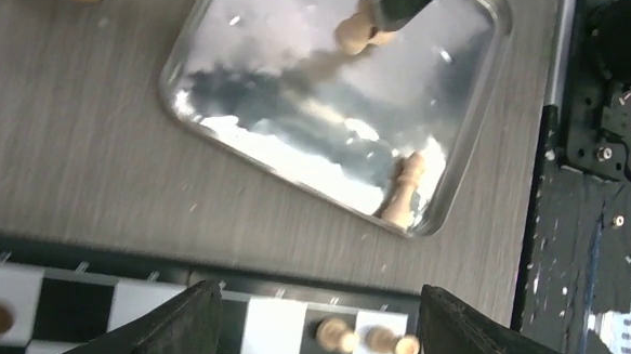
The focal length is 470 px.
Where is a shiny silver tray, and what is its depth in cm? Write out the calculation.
Location: (325, 113)
Opposite edges: (196, 4), (481, 121)
Apparent span = √((481 - 196)² + (121 - 4)²) = 308 px
True span ≈ 19.3 cm
Depth = focal length × true span / apparent span = 470 × 19.3 / 308 = 29.5 cm
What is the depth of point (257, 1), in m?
0.265
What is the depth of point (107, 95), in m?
0.237
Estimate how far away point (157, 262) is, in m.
0.230
